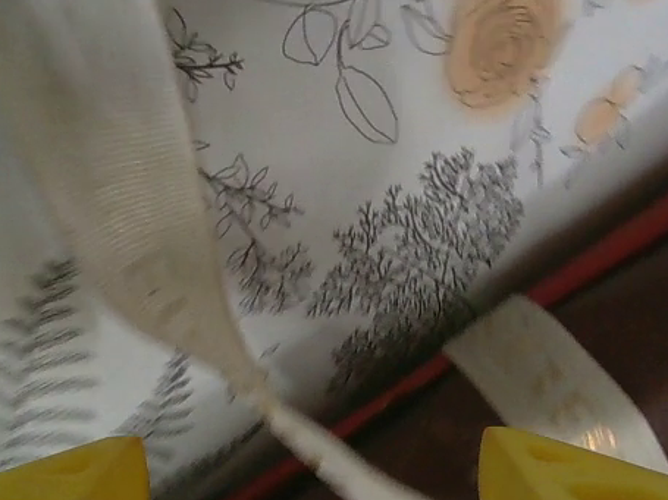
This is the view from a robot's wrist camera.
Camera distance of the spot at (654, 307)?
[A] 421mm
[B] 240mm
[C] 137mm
[C] 137mm
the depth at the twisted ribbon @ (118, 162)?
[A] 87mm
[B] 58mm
[A] 87mm
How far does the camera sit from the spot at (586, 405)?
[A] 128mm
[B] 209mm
[A] 128mm
